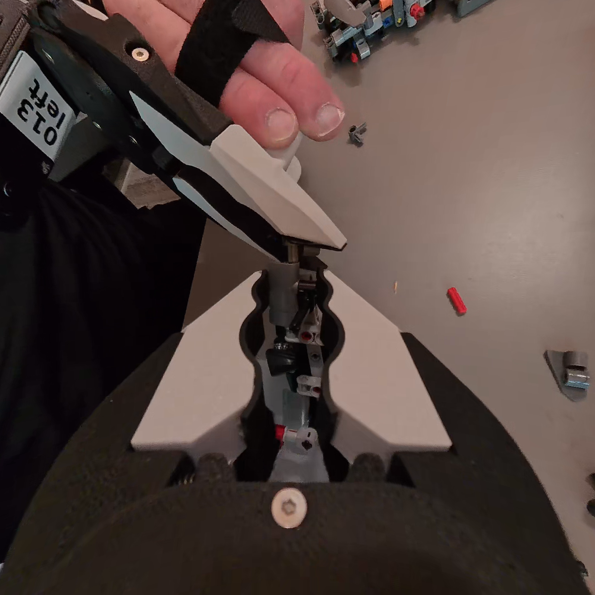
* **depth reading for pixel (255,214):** 16.7 cm
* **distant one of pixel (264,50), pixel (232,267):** pixel (232,267)
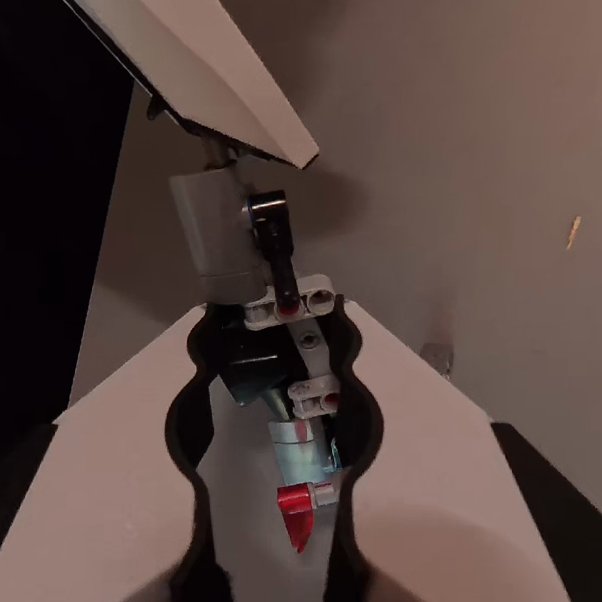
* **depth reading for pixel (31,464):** 8.0 cm
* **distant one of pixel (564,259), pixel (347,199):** pixel (347,199)
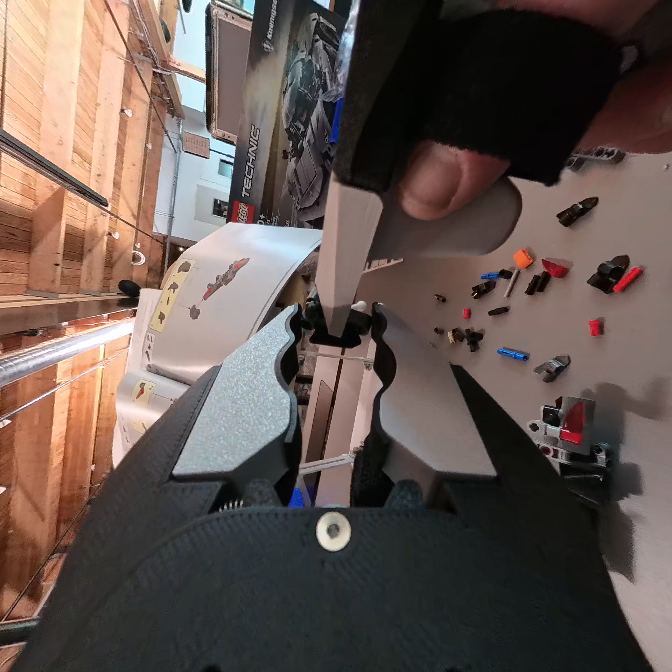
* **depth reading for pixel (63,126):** 342.6 cm
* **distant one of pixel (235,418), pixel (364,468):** pixel (364,468)
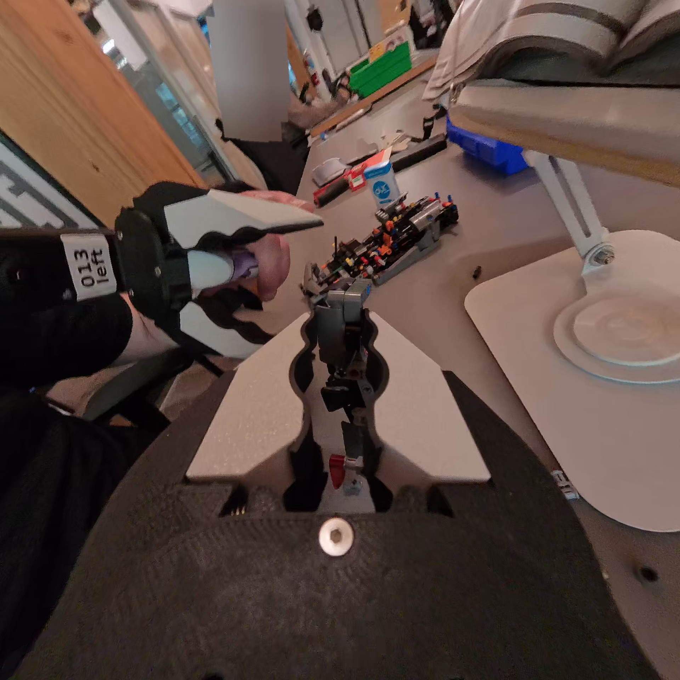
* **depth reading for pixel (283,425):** 7.4 cm
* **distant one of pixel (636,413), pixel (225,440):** pixel (636,413)
